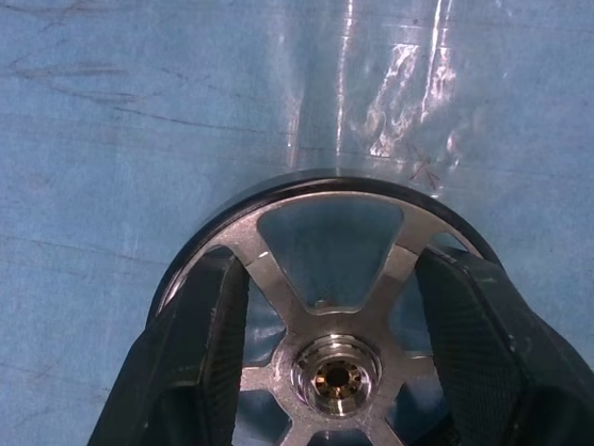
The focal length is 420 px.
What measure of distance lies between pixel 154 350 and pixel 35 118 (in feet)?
0.324

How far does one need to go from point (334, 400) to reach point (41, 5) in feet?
0.459

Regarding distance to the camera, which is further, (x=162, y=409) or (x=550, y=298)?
(x=550, y=298)

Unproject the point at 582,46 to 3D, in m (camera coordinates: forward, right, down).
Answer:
(0.107, 0.073, -0.045)

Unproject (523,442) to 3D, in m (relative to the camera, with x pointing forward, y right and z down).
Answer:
(0.063, 0.034, 0.033)

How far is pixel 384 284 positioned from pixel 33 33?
4.99 inches

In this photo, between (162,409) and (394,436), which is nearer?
(162,409)

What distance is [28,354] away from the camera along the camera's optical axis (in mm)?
135

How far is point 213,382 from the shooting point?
0.218ft

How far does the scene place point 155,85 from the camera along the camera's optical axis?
0.121 meters

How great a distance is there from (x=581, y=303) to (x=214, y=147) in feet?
0.360

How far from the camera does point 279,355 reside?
0.321 ft

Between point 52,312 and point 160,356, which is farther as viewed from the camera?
point 52,312

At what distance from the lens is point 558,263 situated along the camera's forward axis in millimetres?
113

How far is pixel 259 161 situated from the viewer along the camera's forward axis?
0.389 ft

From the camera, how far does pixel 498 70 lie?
0.109 metres

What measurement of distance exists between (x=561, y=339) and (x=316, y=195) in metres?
0.057

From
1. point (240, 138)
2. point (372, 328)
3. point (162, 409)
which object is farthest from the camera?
point (240, 138)

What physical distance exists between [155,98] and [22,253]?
66mm

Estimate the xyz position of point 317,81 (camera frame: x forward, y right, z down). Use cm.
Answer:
(11.4, 0.6, -3.9)

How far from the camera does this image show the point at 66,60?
4.87 inches

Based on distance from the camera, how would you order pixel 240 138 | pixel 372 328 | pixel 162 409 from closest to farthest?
1. pixel 162 409
2. pixel 372 328
3. pixel 240 138

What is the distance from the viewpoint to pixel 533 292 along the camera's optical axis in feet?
0.373
